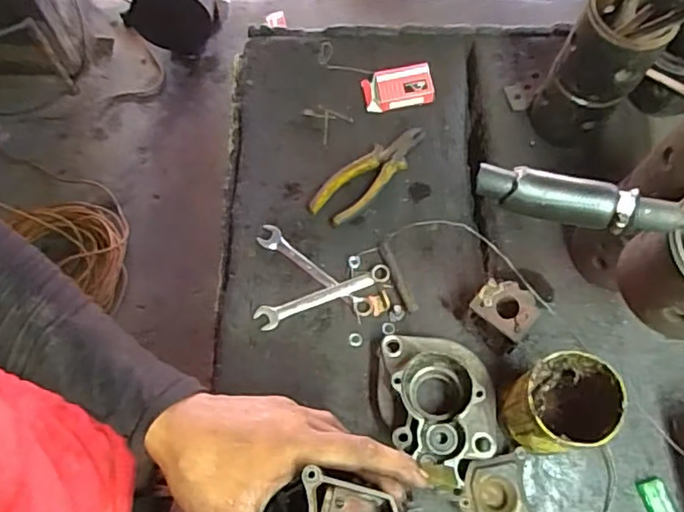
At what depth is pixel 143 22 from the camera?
170.1cm

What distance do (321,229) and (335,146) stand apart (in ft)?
0.373

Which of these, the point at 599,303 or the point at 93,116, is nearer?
the point at 599,303

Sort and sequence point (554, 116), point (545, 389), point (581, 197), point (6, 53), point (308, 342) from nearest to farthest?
point (581, 197), point (545, 389), point (308, 342), point (554, 116), point (6, 53)

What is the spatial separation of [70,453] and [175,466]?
21.6cm

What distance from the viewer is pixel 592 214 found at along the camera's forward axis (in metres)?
0.380

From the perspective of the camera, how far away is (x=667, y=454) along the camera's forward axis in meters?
0.552

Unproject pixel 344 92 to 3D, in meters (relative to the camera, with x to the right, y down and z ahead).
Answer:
(0.003, -0.197, 0.709)

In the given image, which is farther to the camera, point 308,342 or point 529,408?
point 308,342

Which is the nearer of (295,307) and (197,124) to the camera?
(295,307)

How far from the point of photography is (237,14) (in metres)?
1.855

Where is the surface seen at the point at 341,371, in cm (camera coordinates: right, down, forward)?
(0.0, 11.7, 59.2)

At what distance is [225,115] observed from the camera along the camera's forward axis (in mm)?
1635

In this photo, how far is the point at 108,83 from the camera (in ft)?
5.717

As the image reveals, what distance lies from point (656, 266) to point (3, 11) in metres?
1.575

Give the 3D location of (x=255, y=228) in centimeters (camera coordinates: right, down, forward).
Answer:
(-9.5, -3.1, 64.4)

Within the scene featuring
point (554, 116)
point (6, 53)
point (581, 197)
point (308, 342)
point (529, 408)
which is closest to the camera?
point (581, 197)

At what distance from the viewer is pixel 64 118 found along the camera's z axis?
1670 millimetres

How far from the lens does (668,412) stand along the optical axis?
567 mm

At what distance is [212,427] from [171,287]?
121.4 cm

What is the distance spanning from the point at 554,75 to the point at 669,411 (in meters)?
0.351

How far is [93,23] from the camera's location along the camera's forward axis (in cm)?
182.5

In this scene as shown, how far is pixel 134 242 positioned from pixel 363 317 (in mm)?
1148
